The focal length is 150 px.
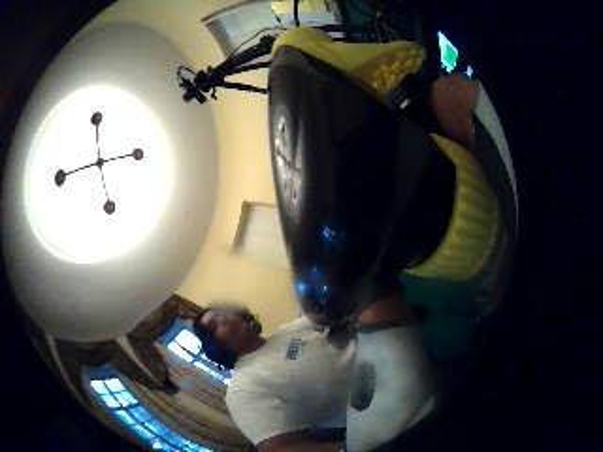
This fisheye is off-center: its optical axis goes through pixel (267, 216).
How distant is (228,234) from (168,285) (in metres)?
1.958

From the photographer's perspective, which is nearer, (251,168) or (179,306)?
(179,306)

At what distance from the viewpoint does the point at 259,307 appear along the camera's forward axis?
8.468ft

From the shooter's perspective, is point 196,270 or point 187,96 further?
point 196,270

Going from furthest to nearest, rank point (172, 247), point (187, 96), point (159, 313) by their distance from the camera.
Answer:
point (172, 247) > point (159, 313) > point (187, 96)

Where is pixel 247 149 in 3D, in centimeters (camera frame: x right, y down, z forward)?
(-49.8, -172.4, 354.7)

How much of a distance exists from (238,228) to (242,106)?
3.231 metres

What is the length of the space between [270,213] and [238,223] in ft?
2.873

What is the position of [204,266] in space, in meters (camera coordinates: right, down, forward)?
(-1.543, 1.245, 3.310)

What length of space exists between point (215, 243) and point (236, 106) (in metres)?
3.712

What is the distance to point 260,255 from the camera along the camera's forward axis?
10.895ft

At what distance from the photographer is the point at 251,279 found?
2.995 metres

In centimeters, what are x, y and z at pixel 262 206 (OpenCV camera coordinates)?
(-11.2, -26.8, 387.2)

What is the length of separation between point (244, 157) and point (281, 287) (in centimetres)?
327.1

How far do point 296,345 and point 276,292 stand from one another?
2.555m

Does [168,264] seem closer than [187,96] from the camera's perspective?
No

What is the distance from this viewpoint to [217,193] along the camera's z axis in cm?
415.8

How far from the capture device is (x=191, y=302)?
2.615m

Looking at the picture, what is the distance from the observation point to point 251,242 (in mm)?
3539

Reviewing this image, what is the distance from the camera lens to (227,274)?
3.134 metres

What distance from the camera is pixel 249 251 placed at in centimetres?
341.5

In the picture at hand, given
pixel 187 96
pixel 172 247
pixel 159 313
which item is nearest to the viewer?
pixel 187 96

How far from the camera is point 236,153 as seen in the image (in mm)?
3689
